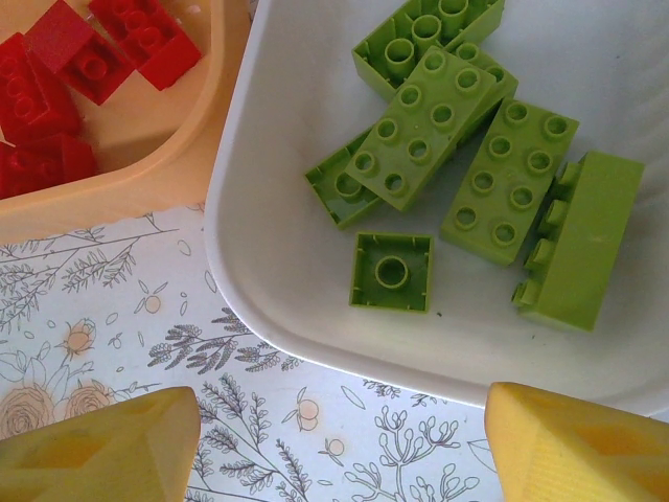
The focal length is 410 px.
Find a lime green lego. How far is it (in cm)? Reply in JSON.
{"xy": [393, 261], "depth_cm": 16.8}
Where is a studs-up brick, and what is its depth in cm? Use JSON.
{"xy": [421, 126], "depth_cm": 16.7}
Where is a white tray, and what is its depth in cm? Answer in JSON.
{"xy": [589, 60], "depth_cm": 18.5}
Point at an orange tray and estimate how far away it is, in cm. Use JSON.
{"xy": [154, 138], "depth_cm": 23.0}
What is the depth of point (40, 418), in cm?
21.7
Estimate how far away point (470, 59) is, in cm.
17.3
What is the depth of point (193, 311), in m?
0.209
